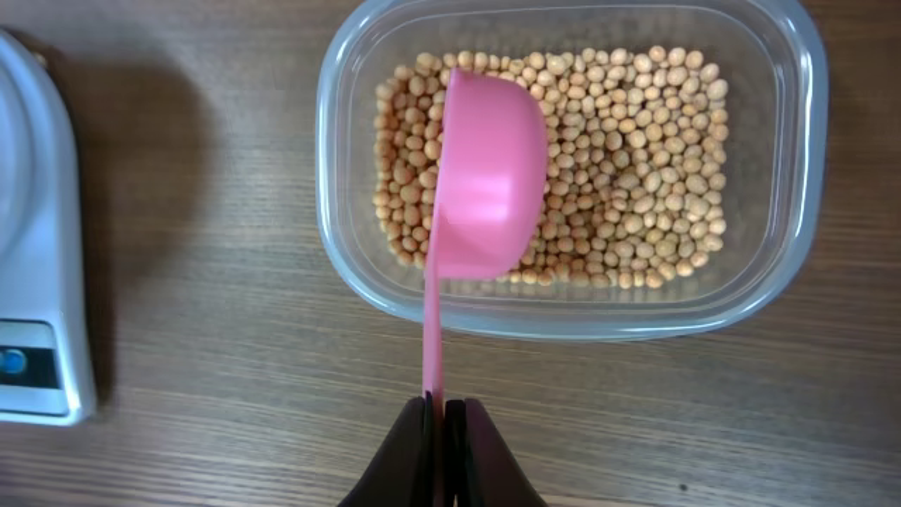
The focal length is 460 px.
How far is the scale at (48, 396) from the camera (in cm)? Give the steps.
Actual size ≈ 18.6 cm
Edges: (47, 76), (47, 424)
Size in the image = 424 − 76 = 348 px
Distance = focal length × actual size / size in the image = 460 × 18.6 / 348 = 24.6 cm
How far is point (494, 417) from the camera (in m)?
0.231
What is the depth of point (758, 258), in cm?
14.8
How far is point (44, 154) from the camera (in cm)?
22.7
